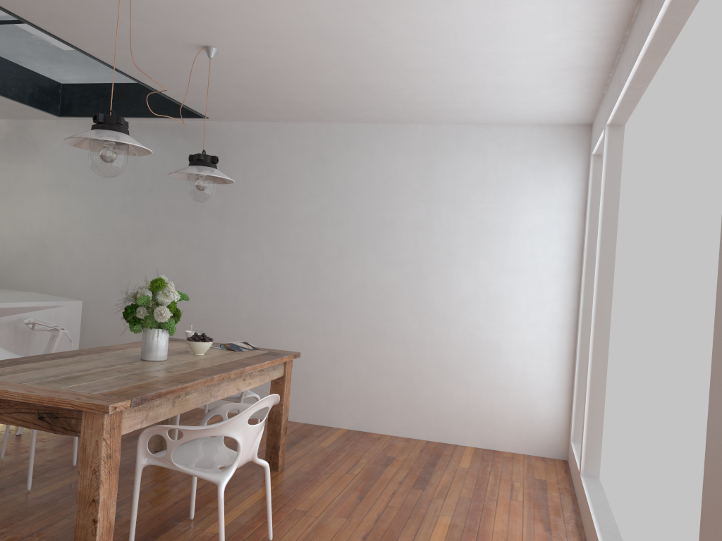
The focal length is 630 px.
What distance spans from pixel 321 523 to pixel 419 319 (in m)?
2.14

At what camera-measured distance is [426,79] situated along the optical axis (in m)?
3.90

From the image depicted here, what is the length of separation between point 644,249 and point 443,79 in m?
3.13

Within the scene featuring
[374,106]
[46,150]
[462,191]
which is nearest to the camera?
[374,106]

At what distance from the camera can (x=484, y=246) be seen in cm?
484

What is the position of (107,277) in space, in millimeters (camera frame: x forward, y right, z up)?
(5705, -2313, -68)

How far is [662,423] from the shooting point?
552 cm

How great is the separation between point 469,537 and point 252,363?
1.41 metres

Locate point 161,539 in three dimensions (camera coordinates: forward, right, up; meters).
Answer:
(2.81, -0.90, -1.21)

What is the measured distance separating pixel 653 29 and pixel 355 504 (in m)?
2.68

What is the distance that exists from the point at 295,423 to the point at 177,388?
267 centimetres

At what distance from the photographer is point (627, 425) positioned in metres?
5.65

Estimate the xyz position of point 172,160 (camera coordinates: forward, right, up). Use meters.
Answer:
(5.57, -1.68, 0.98)

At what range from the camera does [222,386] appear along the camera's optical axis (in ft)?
10.2

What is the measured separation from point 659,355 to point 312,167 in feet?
11.7

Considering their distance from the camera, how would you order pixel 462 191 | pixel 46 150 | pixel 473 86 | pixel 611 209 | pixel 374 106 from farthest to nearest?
pixel 46 150 > pixel 462 191 > pixel 374 106 > pixel 473 86 > pixel 611 209

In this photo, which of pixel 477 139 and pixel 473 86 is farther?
pixel 477 139

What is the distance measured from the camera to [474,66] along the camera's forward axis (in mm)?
3609

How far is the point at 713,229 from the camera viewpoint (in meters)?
5.64

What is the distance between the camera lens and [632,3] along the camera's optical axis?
2688 millimetres

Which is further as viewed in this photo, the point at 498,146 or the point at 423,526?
the point at 498,146

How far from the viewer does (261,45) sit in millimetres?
3526

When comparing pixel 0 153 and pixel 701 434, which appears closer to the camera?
pixel 701 434
